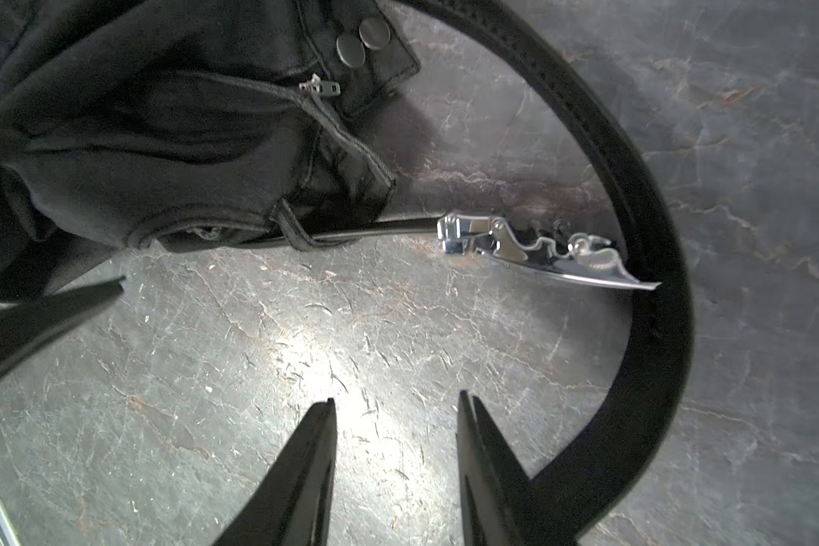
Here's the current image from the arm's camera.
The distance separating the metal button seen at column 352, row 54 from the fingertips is 17.0cm.
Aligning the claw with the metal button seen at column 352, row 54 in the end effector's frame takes 2.2cm left and 9.5cm up.
